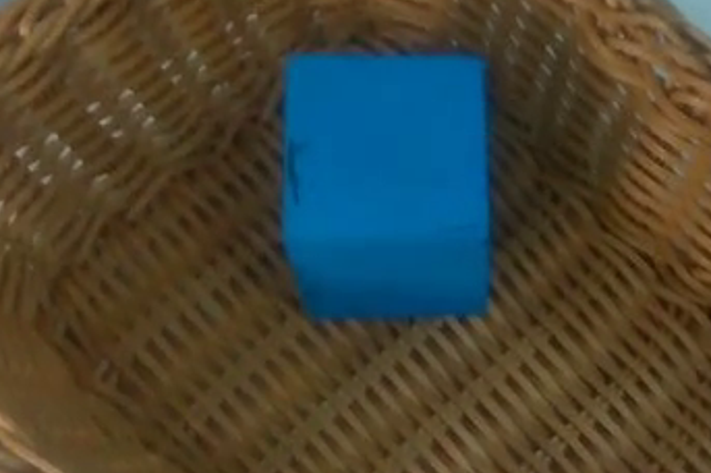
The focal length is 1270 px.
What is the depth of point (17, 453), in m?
0.27
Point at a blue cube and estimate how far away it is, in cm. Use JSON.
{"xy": [386, 150], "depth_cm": 30.4}
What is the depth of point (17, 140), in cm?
32.1
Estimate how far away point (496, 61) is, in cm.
35.8
